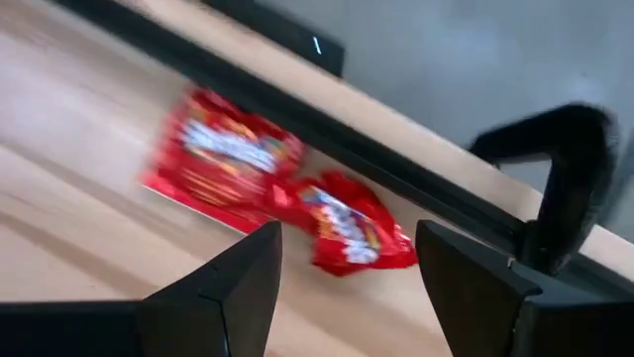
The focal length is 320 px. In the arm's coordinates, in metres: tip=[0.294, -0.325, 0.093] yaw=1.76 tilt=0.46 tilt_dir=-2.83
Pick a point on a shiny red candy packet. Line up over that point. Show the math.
Shiny red candy packet: at (331, 206)
Spot straight below the gripper: (349, 223)
Offset right in the image ≈ -0.010 m
Offset up in the image ≈ 0.010 m
Image right, in the arm's axes = (cos(yaw), sin(yaw)) = (cos(1.76), sin(1.76)) = (-0.188, 0.982)
Image up, in the arm's axes = (-sin(yaw), cos(yaw)) = (-0.982, -0.188)
Move = offset right × image right + offset up × image up = -0.010 × (-0.188, 0.982) + 0.010 × (-0.982, -0.188) = (-0.008, -0.012) m
New position = tip + move = (0.294, -0.325) + (-0.008, -0.012) = (0.286, -0.337) m
Distance to move = √((-0.008)² + (-0.012)²) = 0.014 m
Lined up to begin with (within 0.02 m)? 0.014 < 0.02, so yes
